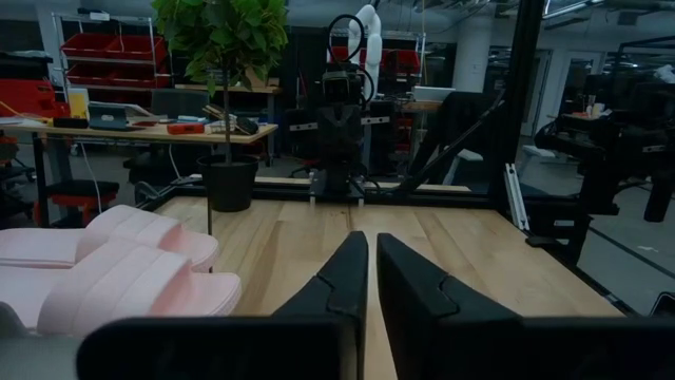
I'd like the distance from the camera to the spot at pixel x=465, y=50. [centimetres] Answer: In this image, the depth of the spot at pixel x=465, y=50 is roughly 447.9 cm.
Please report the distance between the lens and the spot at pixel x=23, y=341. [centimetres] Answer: The z-distance from the camera to the spot at pixel x=23, y=341 is 23.1 cm.
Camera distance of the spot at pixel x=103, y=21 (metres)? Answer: The spot at pixel x=103, y=21 lies at roughly 3.853 m from the camera.
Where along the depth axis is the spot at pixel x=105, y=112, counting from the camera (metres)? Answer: Along the camera's viewing axis, the spot at pixel x=105, y=112 is 2.069 m out.
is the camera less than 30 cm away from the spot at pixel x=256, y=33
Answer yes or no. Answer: no
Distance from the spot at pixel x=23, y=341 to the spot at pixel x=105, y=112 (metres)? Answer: A string stretched from the spot at pixel x=105, y=112 to the spot at pixel x=23, y=341 would measure 2.282 m.
